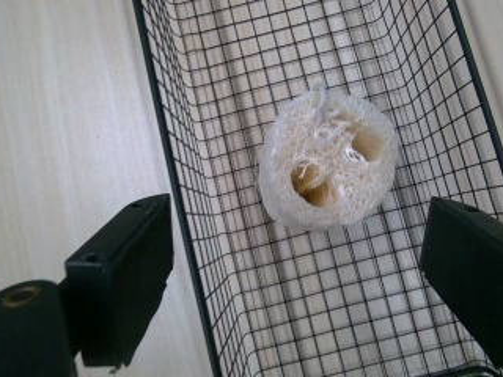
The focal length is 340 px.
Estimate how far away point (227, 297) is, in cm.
22.7
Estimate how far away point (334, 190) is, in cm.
15.4
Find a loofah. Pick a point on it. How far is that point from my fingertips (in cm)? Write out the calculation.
Where the fingertips would meet: pixel (290, 214), depth: about 11.2 cm
Loofah: pixel (329, 153), depth: about 15.1 cm
Forward = object depth - fingertip depth = 15.1 - 11.2 = 3.9 cm
Right of the fingertips: about 2.0 cm
Down from the fingertips: about -2.4 cm
Distance = sqrt(forward^2 + right^2 + down^2) = sqrt(3.9^2 + 2.0^2 + (-2.4)^2) = 5.0 cm
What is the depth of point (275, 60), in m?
0.240
